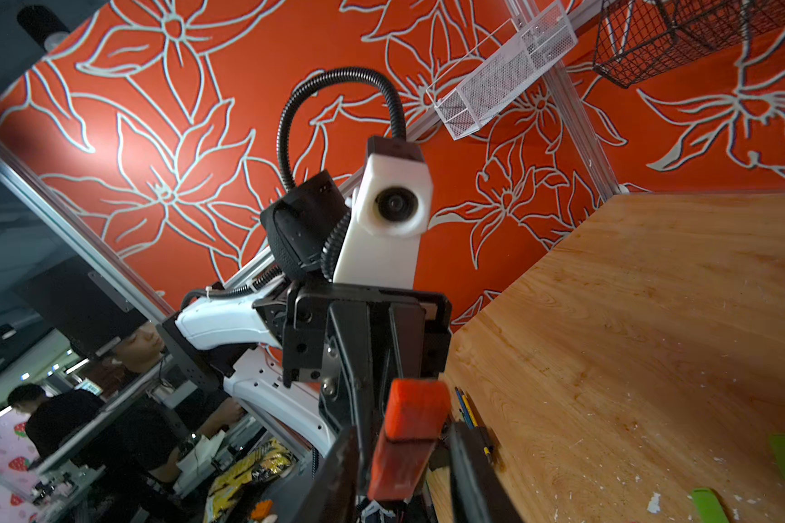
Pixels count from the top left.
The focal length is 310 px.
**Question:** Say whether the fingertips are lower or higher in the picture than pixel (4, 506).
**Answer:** higher

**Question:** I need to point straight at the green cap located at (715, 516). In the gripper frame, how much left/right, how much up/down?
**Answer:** right by 0.272 m and down by 0.216 m

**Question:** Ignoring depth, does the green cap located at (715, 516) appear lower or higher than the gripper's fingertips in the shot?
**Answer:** lower

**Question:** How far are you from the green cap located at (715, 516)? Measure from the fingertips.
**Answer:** 0.358 m

